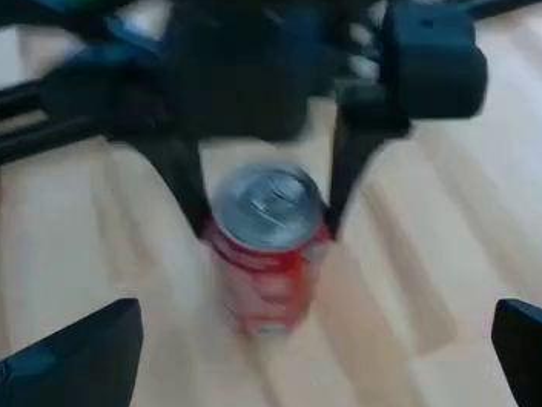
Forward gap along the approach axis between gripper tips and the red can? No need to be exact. 130 mm.
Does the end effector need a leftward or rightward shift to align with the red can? Left.
